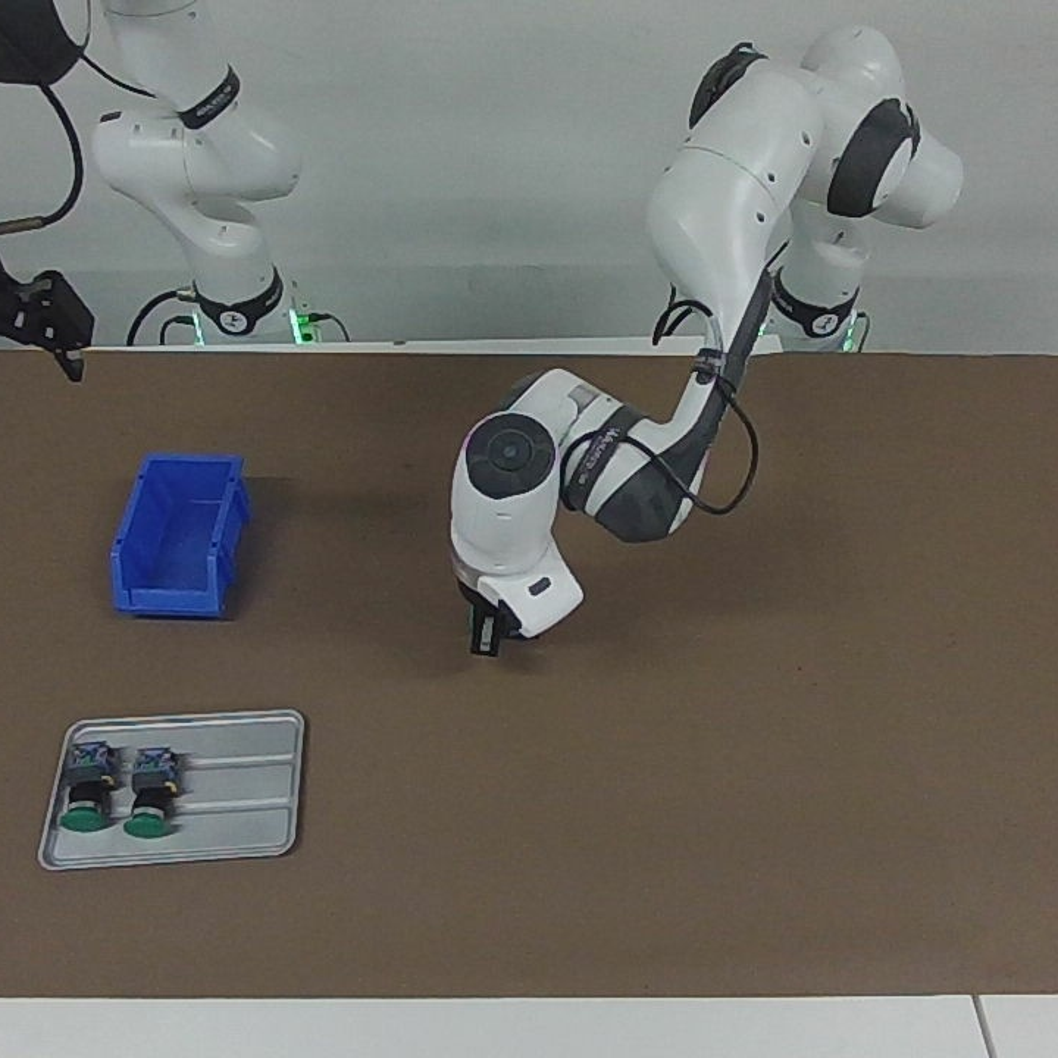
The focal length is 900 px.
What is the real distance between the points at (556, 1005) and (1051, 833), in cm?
50.4
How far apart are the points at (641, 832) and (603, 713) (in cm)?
12.7
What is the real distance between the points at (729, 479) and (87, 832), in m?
0.80
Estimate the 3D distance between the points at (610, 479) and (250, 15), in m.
1.19
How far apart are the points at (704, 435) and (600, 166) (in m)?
1.14
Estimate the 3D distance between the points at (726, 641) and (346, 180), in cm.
120.6
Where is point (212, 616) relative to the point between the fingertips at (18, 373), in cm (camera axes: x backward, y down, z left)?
-26.0, 22.0, -6.7
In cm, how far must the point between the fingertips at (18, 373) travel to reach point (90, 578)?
35.2
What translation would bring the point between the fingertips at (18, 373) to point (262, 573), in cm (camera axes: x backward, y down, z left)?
-30.1, 17.6, -11.0
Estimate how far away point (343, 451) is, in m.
1.14
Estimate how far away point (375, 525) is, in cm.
107.1
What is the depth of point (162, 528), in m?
1.05
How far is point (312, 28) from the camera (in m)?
1.49
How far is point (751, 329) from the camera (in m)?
0.75
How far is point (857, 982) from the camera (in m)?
0.79
